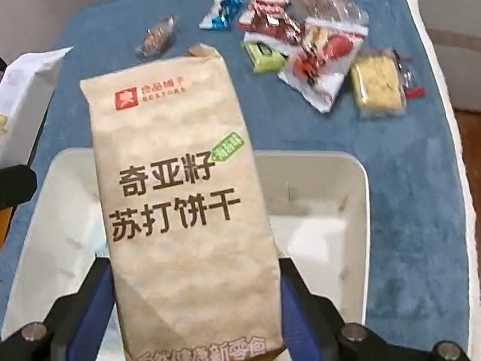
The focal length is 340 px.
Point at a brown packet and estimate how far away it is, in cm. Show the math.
Position in the image: (184, 208)
Edge pixels: (107, 238), (266, 213)
Apparent span = √((266 - 107)² + (238 - 213)²) = 161 px
Actual span ≈ 5.5 cm
Depth = focal length · actual span / apparent span = 340 · 5.5 / 161 = 11.6 cm
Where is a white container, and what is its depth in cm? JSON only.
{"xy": [317, 192], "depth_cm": 32.3}
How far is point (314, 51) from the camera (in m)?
0.371
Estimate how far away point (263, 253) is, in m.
0.109
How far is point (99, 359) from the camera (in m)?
0.328
